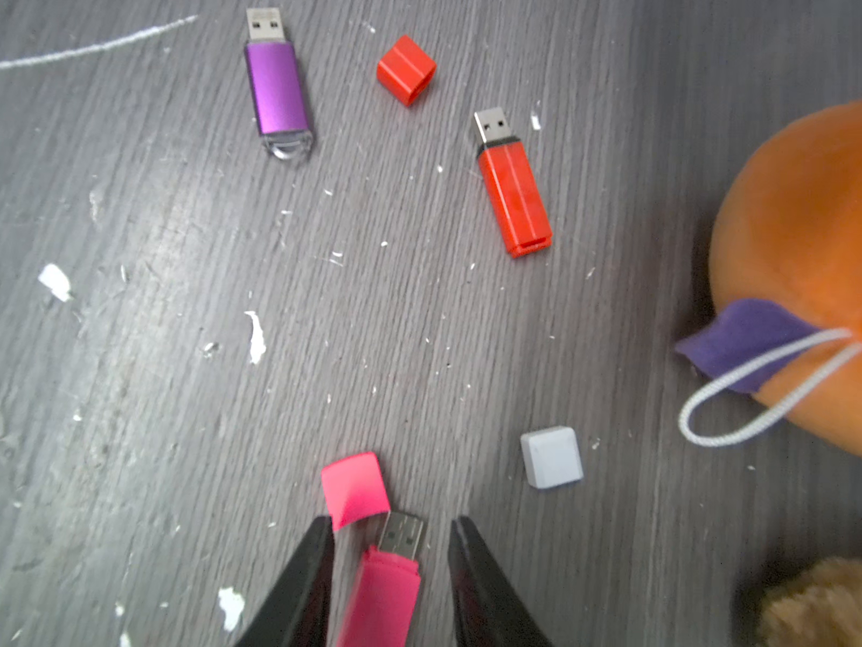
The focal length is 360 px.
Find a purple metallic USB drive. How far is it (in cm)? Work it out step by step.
Location: (283, 122)
Edges: (251, 88), (298, 78)
Apparent span = sqrt((298 - 251)^2 + (88 - 78)^2) = 48 px
True span ≈ 1.6 cm
Distance from the camera = focal length * true span / apparent span = 360 * 1.6 / 48 = 12.0 cm
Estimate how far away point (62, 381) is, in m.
0.107
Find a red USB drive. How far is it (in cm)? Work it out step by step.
Location: (509, 178)
Edges: (487, 110), (532, 251)
Apparent span = sqrt((532 - 487)^2 + (251 - 110)^2) = 148 px
True span ≈ 5.4 cm
Distance from the camera = focal length * true span / apparent span = 360 * 5.4 / 148 = 13.1 cm
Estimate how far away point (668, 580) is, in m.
0.132
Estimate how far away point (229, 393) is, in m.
0.115
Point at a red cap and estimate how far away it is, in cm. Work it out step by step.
Location: (404, 66)
Edges: (388, 89), (423, 52)
Apparent span = sqrt((423 - 388)^2 + (89 - 52)^2) = 51 px
True span ≈ 1.8 cm
Distance from the camera = focal length * true span / apparent span = 360 * 1.8 / 51 = 12.7 cm
